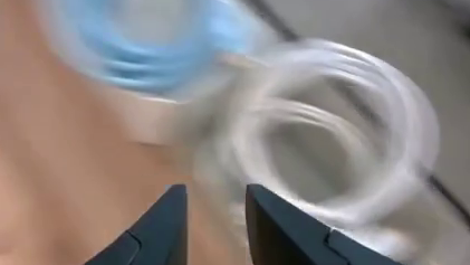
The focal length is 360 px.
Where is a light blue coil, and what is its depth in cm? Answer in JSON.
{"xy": [145, 67], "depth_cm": 27.7}
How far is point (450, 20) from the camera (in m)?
2.10
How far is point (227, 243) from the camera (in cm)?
30.6
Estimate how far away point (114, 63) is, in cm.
27.7
